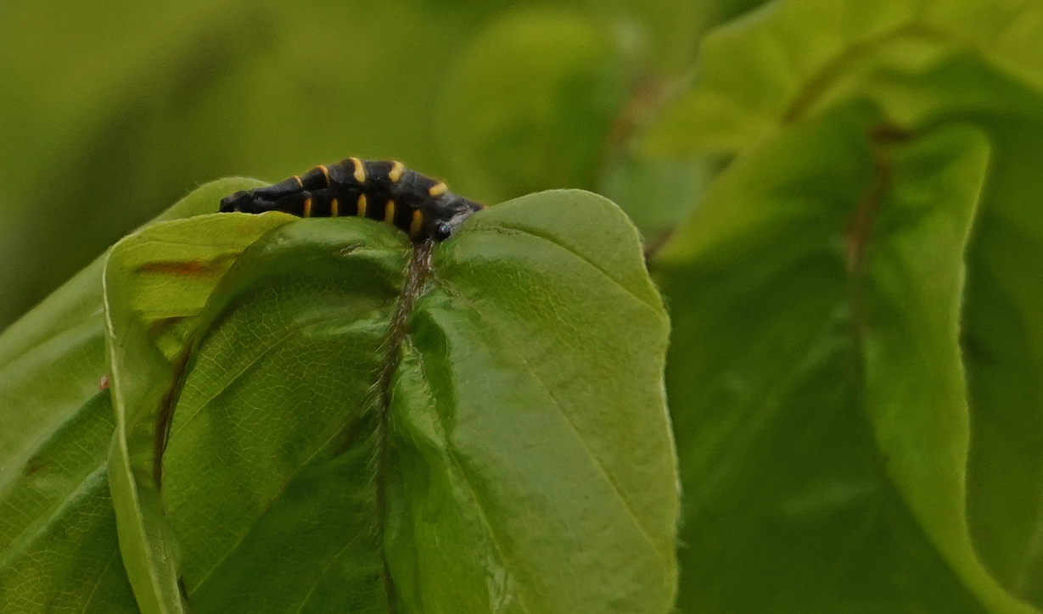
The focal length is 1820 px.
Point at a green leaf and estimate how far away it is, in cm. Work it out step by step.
Position in the image: (406, 421)
Edges: (119, 442), (661, 404)
Apparent size = √((661 − 119)² + (442 − 404)²) = 543 px
True size ≈ 4.8 cm
Distance from the camera = focal length × true size / apparent size = 1820 × 4.8 / 543 = 16.1 cm
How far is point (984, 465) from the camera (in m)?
0.239
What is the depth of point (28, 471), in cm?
16.7
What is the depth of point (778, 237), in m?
0.231
